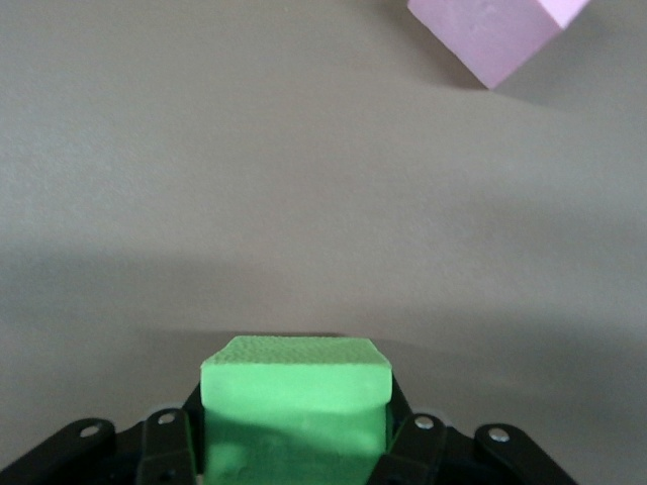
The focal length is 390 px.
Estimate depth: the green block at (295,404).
roughly 11.9 cm
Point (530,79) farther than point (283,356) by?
roughly 7.8 cm
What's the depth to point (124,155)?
roughly 19.2 cm
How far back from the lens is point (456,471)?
roughly 10.3 cm
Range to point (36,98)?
roughly 18.9 cm
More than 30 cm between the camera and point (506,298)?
no
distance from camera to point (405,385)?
roughly 20.1 cm
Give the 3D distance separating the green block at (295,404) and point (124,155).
roughly 14.9 cm
